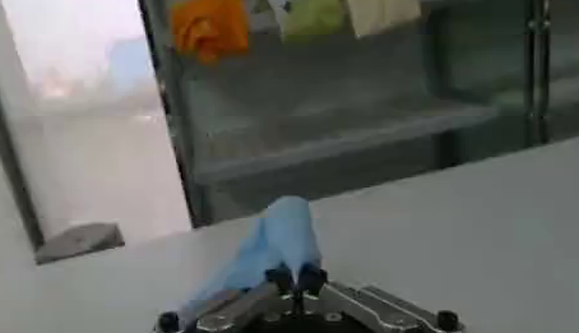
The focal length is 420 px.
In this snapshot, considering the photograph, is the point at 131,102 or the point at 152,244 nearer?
the point at 152,244

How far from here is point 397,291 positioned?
1.245ft

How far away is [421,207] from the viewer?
540mm

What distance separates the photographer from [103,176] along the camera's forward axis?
1621mm

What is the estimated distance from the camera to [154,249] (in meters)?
0.55

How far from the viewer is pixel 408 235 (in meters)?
0.48

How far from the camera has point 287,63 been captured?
57.10 inches

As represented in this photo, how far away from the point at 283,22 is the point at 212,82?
17.63 inches

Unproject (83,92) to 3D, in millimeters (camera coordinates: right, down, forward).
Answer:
(-771, -276, 1536)

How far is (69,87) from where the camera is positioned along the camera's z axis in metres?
1.53

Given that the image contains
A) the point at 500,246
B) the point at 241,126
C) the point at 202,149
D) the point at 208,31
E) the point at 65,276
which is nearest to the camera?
the point at 500,246

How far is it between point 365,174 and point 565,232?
113.7cm

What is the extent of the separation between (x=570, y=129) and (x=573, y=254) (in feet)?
5.24

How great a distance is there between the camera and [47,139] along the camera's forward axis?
5.121 feet

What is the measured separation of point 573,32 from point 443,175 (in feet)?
4.71

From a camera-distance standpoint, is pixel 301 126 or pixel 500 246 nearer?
pixel 500 246

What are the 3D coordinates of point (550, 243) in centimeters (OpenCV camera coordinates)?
(25.1, 7.4, 41.5)
